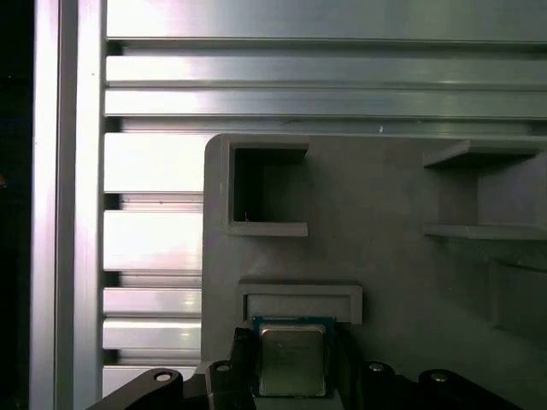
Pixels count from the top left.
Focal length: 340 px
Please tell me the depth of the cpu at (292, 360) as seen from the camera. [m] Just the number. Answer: 0.143
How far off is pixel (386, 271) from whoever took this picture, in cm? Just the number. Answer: 16.5
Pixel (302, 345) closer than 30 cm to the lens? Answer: Yes
